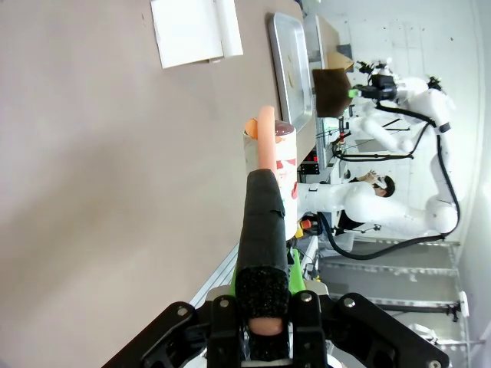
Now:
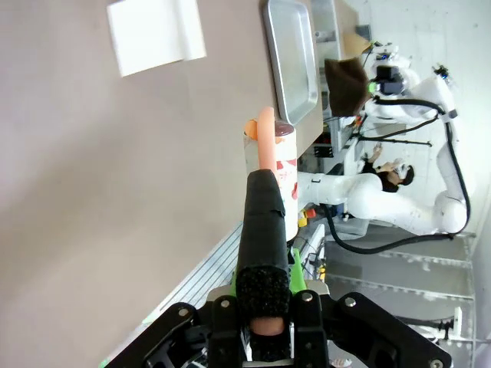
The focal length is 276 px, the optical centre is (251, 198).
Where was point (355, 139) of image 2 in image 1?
[338, 156]
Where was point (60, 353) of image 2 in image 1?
[89, 354]
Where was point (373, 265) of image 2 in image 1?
[360, 280]
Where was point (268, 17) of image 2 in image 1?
[274, 30]
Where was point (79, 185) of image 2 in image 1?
[121, 168]
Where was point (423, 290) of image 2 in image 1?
[412, 300]
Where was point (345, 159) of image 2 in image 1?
[331, 174]
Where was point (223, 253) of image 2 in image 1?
[230, 262]
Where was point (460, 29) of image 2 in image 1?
[437, 44]
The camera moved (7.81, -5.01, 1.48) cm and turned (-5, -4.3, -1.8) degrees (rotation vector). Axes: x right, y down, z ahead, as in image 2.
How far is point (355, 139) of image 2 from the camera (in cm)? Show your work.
In image 1: (338, 156)
Lens distortion: too large to triangulate
Depth by eye ≈ 251.3 cm
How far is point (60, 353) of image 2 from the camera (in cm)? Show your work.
In image 1: (89, 354)
Lens distortion: too large to triangulate
Depth by eye ≈ 26.5 cm
